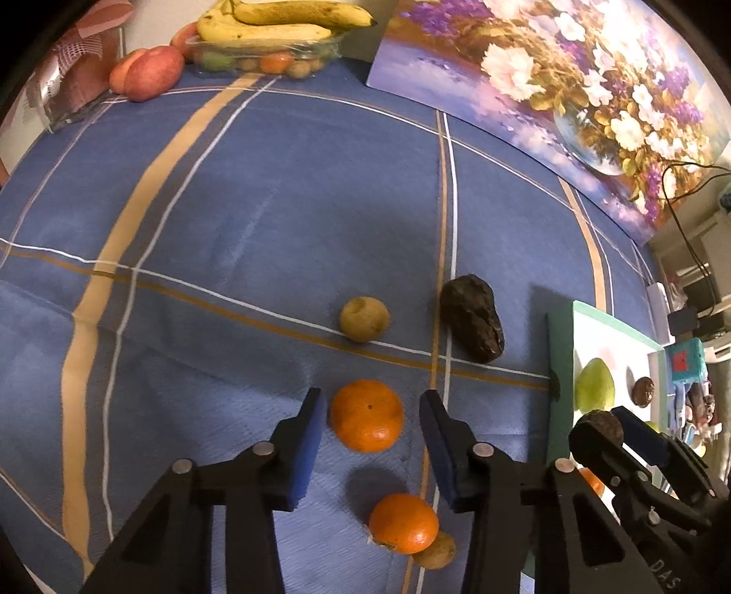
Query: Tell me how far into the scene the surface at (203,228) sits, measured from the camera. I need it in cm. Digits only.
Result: 14.8
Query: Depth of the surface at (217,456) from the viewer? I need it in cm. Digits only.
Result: 11.8
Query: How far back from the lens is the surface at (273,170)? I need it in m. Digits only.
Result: 0.173
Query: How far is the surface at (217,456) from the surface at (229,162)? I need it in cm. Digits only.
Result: 19.7
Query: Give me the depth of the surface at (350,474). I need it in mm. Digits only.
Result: 134
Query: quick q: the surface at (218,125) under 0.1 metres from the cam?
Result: Nope
